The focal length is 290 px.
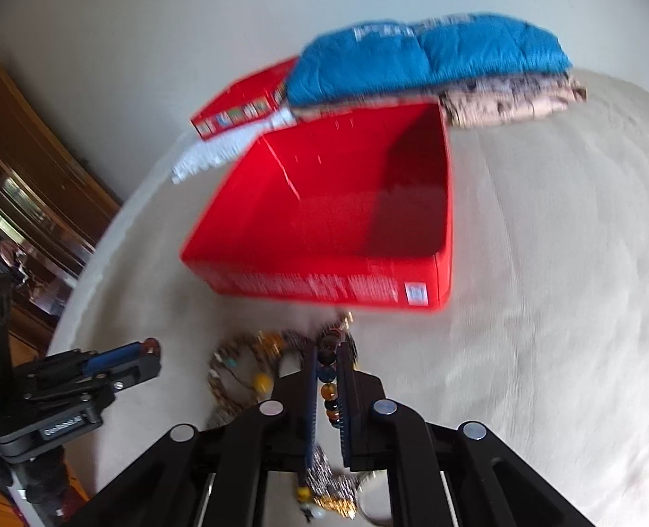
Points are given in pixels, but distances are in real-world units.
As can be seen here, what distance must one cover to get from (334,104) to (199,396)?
46.3 cm

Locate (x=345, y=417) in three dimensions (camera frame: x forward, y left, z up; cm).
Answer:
(7.5, -0.6, -4.4)

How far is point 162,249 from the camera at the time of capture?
0.437m

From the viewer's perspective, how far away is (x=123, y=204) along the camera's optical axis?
1410mm

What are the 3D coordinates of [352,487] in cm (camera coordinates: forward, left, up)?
(15.8, -2.0, -15.6)

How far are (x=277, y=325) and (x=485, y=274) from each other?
0.190 meters

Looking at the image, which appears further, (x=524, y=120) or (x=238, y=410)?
(x=524, y=120)

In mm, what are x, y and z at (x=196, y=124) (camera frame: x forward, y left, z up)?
(576, 297, 327)

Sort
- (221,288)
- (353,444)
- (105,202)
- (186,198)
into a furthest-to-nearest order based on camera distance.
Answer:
(105,202) > (186,198) > (221,288) > (353,444)

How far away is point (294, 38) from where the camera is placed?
0.565 meters

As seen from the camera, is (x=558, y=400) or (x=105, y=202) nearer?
(x=558, y=400)

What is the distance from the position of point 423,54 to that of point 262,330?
1.410 ft

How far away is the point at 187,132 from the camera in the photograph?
2.821ft

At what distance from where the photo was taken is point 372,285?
7.95 inches

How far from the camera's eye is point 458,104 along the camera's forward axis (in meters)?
0.328

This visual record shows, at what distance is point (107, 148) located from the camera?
103.7 cm

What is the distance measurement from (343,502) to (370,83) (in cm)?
49.5

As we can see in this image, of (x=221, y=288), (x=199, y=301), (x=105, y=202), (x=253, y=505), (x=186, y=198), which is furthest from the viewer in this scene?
(x=105, y=202)

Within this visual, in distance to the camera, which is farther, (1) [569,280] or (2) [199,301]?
(2) [199,301]

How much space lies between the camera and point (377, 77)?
36.5 cm

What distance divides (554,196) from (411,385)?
24.0 centimetres

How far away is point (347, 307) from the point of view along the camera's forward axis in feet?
0.810

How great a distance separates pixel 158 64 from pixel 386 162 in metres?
0.865
